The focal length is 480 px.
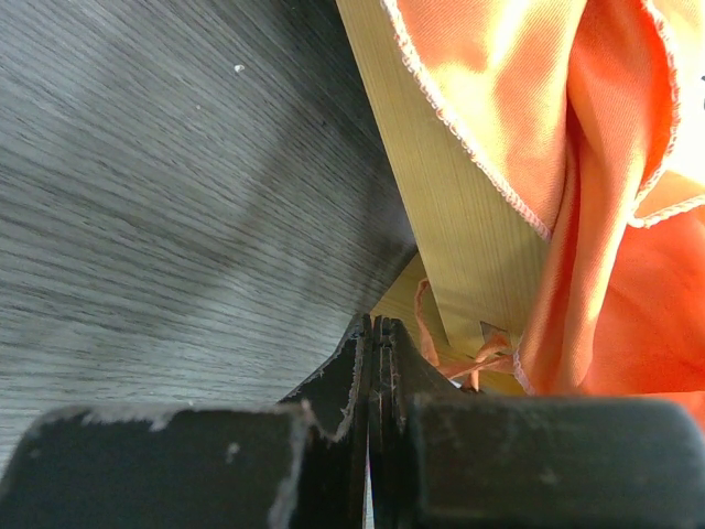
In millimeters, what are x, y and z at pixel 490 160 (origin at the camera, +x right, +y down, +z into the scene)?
(32, -24, 106)

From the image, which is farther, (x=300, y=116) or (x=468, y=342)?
(x=468, y=342)

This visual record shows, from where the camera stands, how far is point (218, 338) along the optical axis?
6.87 inches

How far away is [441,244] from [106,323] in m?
0.104

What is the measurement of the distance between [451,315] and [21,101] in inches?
5.87

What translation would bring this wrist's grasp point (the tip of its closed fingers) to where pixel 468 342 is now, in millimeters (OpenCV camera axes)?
(41, 14, 47)

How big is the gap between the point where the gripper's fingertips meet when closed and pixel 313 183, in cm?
6.7

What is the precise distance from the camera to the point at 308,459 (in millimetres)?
37

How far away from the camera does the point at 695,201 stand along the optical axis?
112 mm

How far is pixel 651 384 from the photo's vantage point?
0.390ft

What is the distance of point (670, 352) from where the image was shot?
4.63 inches

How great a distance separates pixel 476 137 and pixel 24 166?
0.104m

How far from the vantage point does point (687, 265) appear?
0.376 feet

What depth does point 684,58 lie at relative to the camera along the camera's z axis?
0.083 metres

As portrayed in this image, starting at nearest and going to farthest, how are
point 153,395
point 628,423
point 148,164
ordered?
point 628,423, point 148,164, point 153,395

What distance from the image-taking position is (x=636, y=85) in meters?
0.090

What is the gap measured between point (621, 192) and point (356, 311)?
15.4 centimetres

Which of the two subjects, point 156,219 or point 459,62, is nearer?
point 459,62

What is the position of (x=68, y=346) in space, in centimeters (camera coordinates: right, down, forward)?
(-7.7, 2.2, 13.5)

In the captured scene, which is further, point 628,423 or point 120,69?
point 120,69

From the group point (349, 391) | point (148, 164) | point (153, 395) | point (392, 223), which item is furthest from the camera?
point (392, 223)

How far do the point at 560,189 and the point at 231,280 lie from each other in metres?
0.113

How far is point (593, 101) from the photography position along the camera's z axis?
0.314ft

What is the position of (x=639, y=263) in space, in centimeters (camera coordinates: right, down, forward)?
(7.8, 0.0, 12.3)

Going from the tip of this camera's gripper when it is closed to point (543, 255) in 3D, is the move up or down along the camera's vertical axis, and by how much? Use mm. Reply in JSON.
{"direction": "up", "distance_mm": 21}

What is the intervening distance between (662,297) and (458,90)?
7.9 centimetres

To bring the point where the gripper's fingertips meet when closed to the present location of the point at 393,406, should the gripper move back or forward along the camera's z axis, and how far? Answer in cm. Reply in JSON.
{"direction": "back", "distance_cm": 7.2}
